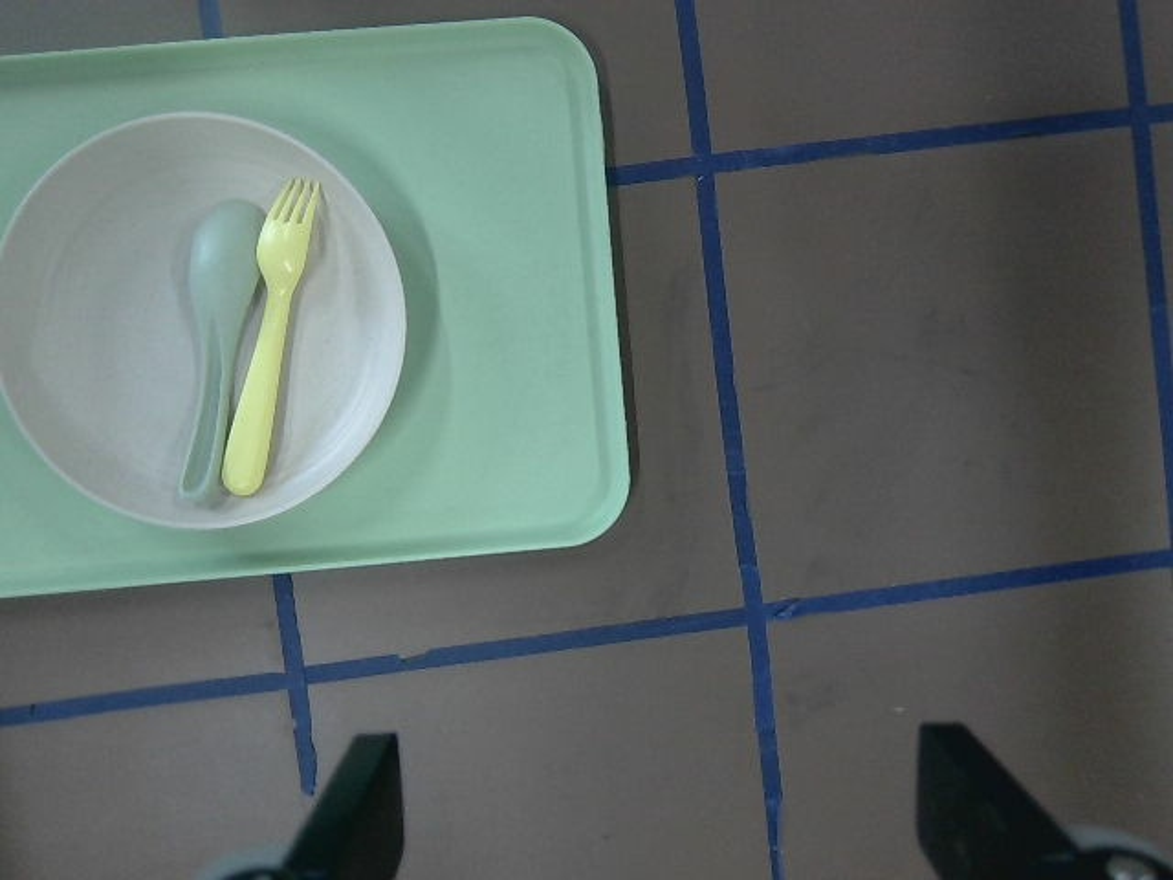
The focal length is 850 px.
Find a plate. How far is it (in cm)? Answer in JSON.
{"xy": [99, 384], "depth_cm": 43.2}
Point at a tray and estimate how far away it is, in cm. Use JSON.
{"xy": [462, 127], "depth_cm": 43.4}
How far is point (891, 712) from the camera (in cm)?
46.7
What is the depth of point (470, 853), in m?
0.460
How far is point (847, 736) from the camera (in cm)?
46.7
